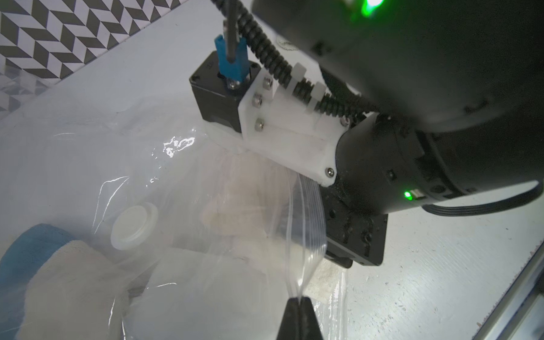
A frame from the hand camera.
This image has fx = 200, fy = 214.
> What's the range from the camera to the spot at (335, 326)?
Estimated at 21.9 cm.
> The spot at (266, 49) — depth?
About 9.7 cm.
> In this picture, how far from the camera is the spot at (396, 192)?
Estimated at 9.9 cm.
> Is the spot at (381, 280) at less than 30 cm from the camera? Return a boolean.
true
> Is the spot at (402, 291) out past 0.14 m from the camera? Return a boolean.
true
